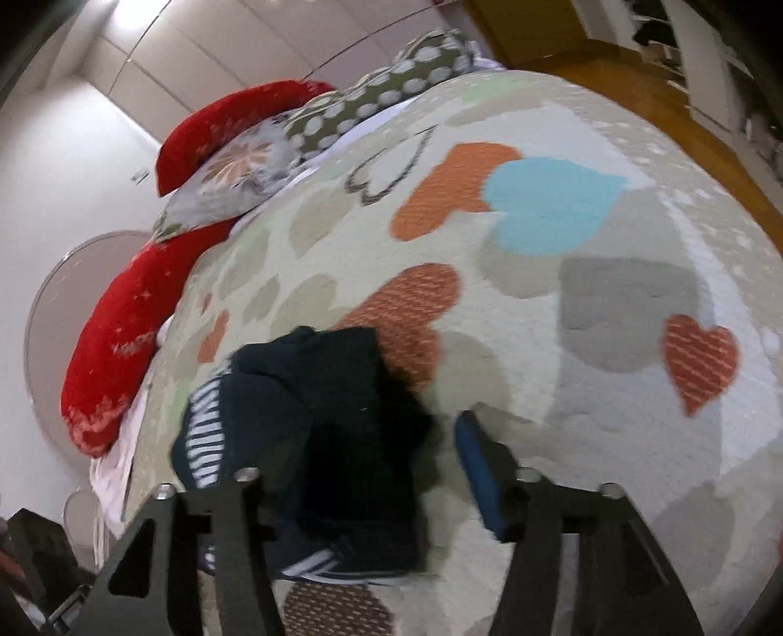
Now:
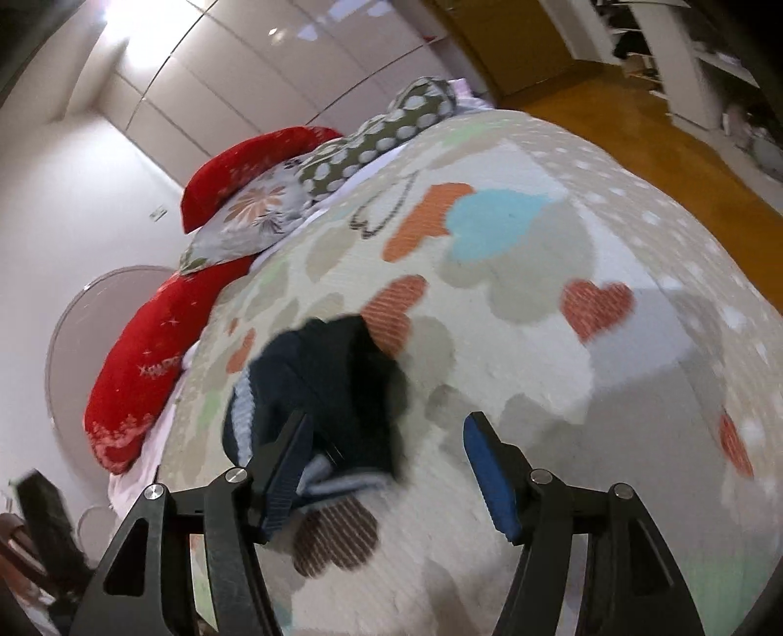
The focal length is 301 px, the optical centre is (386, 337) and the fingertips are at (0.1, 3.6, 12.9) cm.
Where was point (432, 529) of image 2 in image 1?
out of view
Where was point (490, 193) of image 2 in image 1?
[544, 162]
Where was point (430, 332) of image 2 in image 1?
[470, 360]
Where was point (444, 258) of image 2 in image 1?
[486, 245]
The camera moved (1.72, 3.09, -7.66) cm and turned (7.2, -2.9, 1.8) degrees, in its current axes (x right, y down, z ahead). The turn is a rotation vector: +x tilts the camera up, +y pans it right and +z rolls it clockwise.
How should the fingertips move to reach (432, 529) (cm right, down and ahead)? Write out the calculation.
Match in image 1: out of view, so can't triangulate
Depth ≈ 13.2 cm
Right of the camera ≈ 2.4 cm
Down from the camera ≈ 10.0 cm
From the fingertips = (right, down, depth) − fingertips = (2.4, 10.0, 13.2) − (0.1, 3.6, 12.9) = (2.3, 6.4, 0.3) cm
Between the fingers? no
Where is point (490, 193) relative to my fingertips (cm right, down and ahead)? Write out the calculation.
Match in image 1: (544, 162)
Lens distortion: too large to triangulate
Depth ≈ 24.7 cm
Right of the camera ≈ 9.7 cm
Down from the camera ≈ -13.5 cm
From the fingertips = (right, down, depth) − fingertips = (9.7, -13.5, 24.7) − (0.1, 3.6, 12.9) = (9.6, -17.1, 11.8) cm
Between the fingers? no
